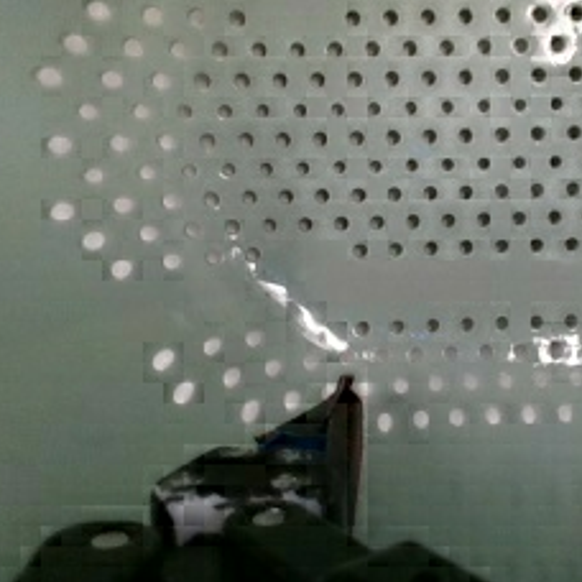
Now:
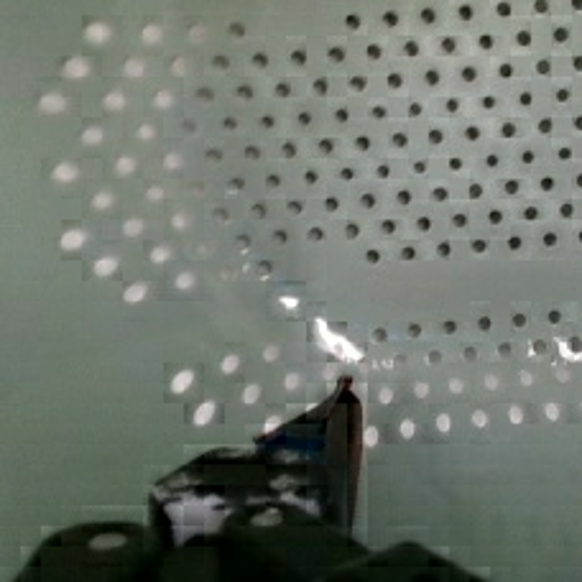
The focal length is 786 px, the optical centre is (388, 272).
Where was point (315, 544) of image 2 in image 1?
on the gripper
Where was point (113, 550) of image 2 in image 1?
on the gripper
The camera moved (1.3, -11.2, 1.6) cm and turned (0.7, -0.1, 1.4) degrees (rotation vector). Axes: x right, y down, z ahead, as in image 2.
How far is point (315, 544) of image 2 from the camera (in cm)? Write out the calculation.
Same point in image 1: it moves with the camera, so can't triangulate
Estimated depth ~ 9.7 cm
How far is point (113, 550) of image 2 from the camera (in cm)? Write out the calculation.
Same point in image 1: it moves with the camera, so can't triangulate
Estimated depth ~ 9.5 cm
